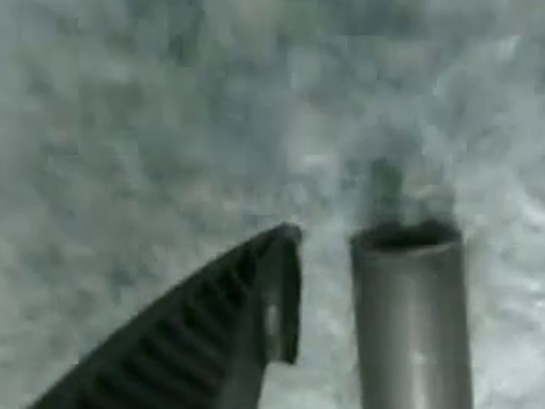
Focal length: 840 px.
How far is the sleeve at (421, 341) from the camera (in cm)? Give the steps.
Real size ~ 1.7 cm
Edge pixels: (357, 346), (469, 339)
Apparent size = sqrt((469 - 357)**2 + (346 - 339)**2) = 112 px
Depth = focal length * real size / apparent size = 840 * 1.7 / 112 = 12.8 cm
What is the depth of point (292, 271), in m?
0.118
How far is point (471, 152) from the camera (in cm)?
13.6
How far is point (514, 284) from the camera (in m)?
0.138
